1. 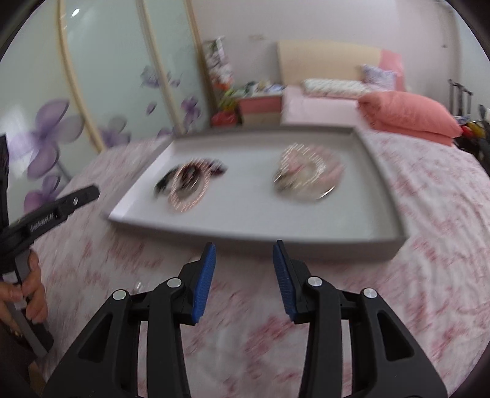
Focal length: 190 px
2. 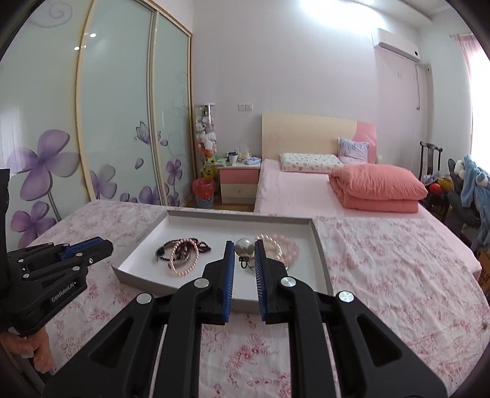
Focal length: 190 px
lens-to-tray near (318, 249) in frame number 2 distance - 0.3 meters
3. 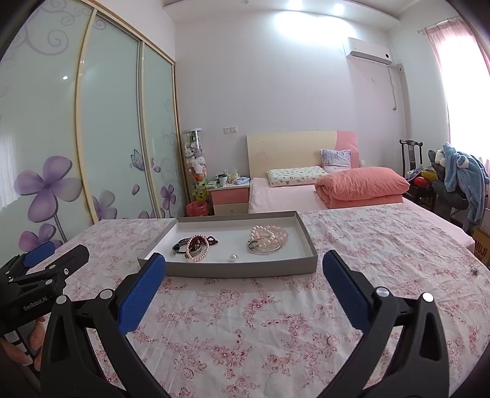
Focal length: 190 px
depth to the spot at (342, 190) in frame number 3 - 1.1 meters
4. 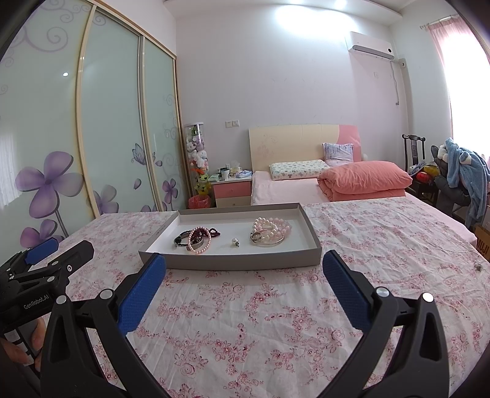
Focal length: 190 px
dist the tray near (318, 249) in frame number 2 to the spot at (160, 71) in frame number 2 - 1.9 meters
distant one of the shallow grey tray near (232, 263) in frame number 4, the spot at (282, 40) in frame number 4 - The spot at (282, 40) in frame number 4
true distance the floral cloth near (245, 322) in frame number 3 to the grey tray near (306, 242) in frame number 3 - 0.2 meters
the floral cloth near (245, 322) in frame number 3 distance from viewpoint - 0.2 meters
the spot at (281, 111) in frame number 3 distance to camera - 2.2 meters
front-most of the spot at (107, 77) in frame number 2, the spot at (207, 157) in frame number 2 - The spot at (107, 77) in frame number 2
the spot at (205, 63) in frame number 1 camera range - 1.8 meters
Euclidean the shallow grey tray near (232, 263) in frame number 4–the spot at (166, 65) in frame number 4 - 2.5 meters
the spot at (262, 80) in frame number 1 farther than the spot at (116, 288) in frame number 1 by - 1.6 meters
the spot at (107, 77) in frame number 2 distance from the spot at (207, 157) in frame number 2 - 1.5 meters
